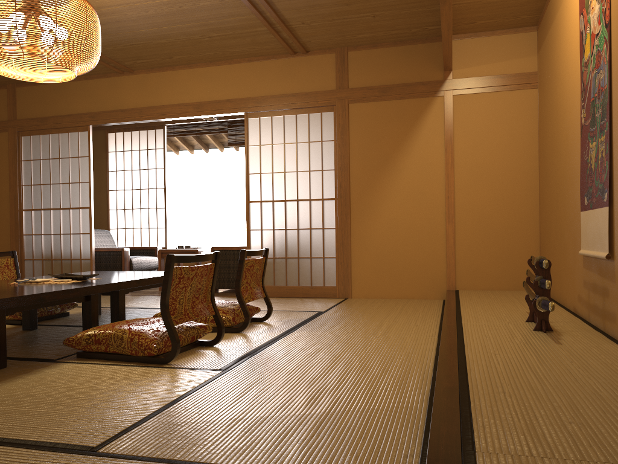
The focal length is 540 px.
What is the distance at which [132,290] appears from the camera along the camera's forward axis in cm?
372

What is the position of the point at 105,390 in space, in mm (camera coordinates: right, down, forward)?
(-837, 609, 2205)

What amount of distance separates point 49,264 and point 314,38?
7022 mm

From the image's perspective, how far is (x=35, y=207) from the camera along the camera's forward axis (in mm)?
9825

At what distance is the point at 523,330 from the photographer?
9.48ft

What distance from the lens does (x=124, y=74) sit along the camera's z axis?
19.6 feet

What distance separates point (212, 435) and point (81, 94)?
5.52 m

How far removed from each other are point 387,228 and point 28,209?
14.0 ft

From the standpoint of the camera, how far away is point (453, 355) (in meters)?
2.32

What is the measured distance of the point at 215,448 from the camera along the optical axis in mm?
1575

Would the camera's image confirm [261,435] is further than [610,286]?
No

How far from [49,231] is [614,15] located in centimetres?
936

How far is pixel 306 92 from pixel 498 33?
1886mm

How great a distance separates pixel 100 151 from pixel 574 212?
675cm

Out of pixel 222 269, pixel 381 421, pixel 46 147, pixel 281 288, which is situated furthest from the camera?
pixel 46 147

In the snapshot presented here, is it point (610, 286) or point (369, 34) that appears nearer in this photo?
point (610, 286)

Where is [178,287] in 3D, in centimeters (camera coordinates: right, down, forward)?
(-66, 23, 272)

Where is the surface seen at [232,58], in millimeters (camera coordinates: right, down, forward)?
(-801, -1926, 5613)

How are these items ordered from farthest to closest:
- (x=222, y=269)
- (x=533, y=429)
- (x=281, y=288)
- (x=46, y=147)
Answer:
(x=46, y=147) → (x=222, y=269) → (x=281, y=288) → (x=533, y=429)

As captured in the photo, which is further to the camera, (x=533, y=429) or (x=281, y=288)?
(x=281, y=288)

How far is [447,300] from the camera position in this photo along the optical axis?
4.28 m

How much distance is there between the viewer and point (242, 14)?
4498mm

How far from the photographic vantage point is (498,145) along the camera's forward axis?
4.97 meters
